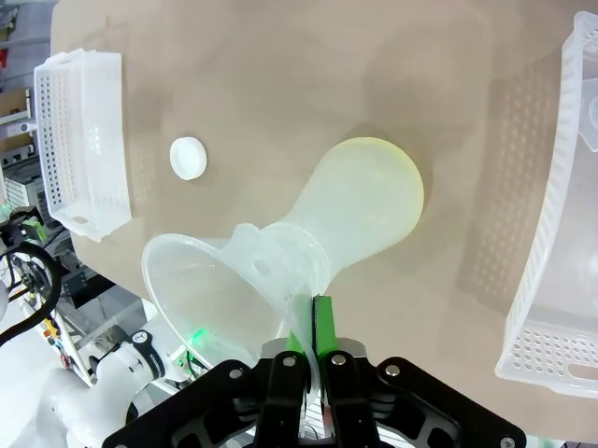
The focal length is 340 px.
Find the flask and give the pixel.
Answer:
(361,211)

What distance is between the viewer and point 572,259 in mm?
241

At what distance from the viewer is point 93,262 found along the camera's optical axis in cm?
64.6

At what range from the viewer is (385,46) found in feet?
0.85

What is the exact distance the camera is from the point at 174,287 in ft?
0.50

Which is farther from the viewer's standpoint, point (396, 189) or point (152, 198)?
point (152, 198)

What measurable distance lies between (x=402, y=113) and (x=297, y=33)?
0.416ft

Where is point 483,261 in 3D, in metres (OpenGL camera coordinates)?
(0.171, -0.032, -0.285)

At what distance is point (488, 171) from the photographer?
25.8 cm

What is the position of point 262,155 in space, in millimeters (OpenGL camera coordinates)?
(-42, 78, -354)

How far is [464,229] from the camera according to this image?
0.934 ft

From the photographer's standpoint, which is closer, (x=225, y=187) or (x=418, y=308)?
(x=418, y=308)

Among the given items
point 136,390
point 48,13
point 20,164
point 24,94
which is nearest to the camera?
point 136,390

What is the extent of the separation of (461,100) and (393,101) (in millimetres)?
59

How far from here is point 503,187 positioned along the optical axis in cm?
25.6

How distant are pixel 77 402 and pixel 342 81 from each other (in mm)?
704

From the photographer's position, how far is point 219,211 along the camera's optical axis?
1.347 ft

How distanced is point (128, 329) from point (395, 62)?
279.5cm
